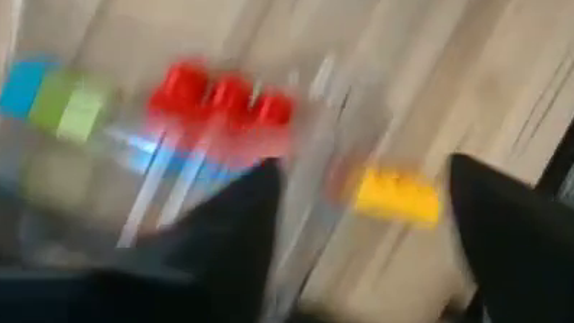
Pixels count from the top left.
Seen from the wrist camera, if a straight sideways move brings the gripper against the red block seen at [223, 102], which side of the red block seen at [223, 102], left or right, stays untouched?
left
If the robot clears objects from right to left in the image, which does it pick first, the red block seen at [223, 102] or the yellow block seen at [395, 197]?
the yellow block
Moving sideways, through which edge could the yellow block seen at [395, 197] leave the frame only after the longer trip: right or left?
left
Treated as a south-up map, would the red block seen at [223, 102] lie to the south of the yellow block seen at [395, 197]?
yes
